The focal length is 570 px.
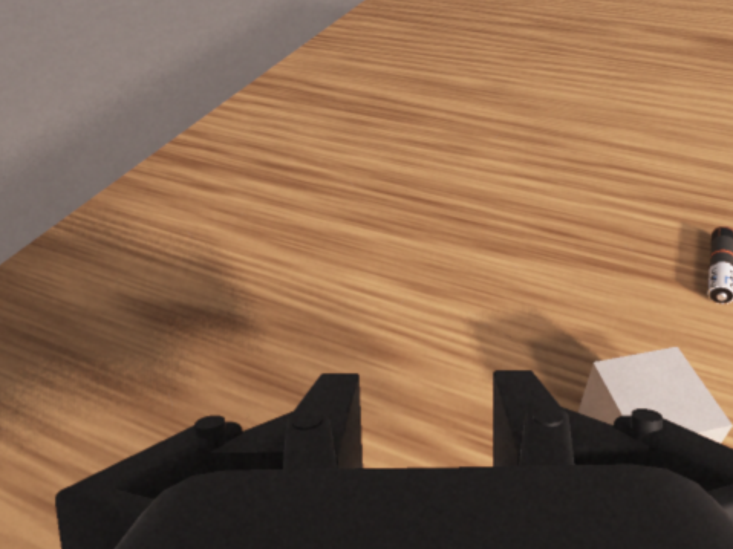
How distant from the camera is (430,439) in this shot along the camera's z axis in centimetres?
20.5

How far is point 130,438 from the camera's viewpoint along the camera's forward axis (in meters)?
0.216

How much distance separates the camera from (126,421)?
221 millimetres

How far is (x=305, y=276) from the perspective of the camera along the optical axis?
27.0 cm

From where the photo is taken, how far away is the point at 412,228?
0.949 ft

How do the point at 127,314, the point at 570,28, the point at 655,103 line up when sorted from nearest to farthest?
the point at 127,314 → the point at 655,103 → the point at 570,28

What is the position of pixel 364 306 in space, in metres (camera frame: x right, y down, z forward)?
(0.000, 0.014, 0.253)

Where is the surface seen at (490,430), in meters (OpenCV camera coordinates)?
(0.045, 0.056, 0.206)

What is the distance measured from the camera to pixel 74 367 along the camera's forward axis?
0.792 ft

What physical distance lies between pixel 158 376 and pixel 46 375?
0.146 ft

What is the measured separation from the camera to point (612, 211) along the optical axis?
0.945 feet

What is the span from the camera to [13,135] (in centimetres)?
188.0

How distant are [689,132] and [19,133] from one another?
2047 mm

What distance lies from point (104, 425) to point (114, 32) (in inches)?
106.13

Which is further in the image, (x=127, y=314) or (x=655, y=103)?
(x=655, y=103)

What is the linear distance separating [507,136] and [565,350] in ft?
0.549

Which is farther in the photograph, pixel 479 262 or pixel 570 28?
pixel 570 28

